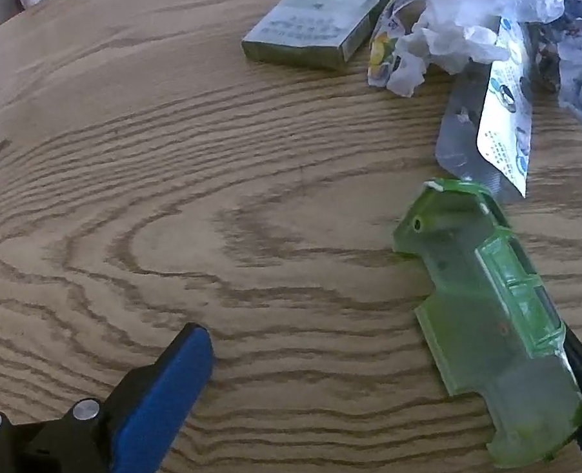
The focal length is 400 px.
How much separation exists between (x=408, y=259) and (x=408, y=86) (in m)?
0.071

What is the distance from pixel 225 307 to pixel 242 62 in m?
0.129

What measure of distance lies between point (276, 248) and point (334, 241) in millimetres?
20

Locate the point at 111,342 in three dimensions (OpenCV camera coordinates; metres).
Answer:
(-0.068, 0.039, 0.134)

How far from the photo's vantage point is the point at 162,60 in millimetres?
211

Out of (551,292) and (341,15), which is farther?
(341,15)

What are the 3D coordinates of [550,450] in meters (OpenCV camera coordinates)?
(0.059, 0.054, 0.071)

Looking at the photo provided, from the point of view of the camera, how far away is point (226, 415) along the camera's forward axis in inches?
4.53

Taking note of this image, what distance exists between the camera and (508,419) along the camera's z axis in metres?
0.085

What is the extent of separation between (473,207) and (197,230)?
0.098 m

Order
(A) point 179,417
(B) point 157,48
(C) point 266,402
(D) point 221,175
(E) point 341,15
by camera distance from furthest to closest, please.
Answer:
(B) point 157,48 > (E) point 341,15 > (D) point 221,175 > (C) point 266,402 > (A) point 179,417

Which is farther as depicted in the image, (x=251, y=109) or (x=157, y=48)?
(x=157, y=48)

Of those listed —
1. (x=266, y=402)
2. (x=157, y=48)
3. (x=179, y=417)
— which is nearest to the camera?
(x=179, y=417)

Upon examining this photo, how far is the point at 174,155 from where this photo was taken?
0.556 feet

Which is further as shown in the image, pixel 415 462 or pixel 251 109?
pixel 251 109

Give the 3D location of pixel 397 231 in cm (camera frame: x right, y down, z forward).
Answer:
(3.4, -0.1, 12.6)

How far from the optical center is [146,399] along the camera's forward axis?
0.080 meters

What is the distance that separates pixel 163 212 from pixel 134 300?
3.7 cm

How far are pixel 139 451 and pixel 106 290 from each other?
3.38 inches

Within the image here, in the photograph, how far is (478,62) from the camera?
0.126 m

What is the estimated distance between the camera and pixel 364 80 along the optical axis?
0.171m

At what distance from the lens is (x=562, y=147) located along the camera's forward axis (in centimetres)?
13.5

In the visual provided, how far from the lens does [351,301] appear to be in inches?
4.91
